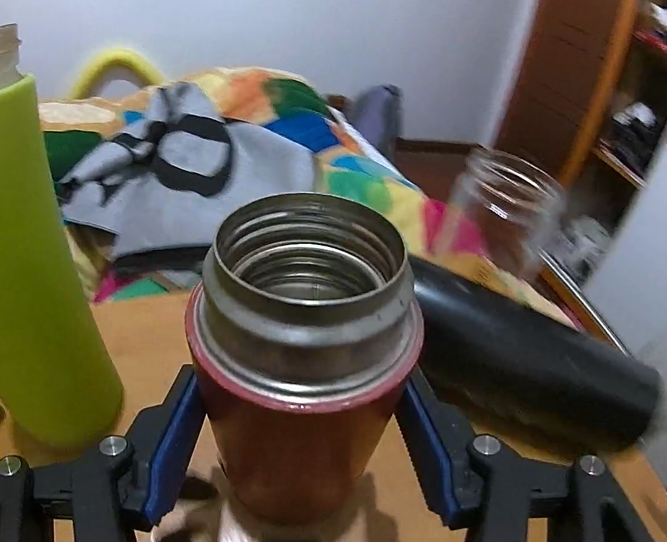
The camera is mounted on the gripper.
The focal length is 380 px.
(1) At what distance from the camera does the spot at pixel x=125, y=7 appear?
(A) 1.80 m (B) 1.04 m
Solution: (B)
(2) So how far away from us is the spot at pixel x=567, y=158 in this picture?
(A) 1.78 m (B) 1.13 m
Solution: (A)
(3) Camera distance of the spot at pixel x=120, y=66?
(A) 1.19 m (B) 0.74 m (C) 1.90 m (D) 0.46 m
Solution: (A)
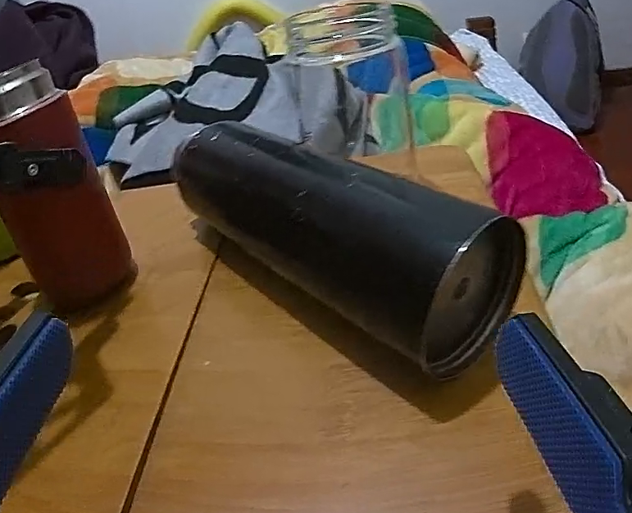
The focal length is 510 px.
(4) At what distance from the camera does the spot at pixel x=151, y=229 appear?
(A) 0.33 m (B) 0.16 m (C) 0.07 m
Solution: (A)
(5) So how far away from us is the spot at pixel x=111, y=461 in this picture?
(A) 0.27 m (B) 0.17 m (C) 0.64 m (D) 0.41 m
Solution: (B)
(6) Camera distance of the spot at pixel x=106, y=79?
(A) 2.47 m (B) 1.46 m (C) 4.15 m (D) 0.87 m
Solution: (D)
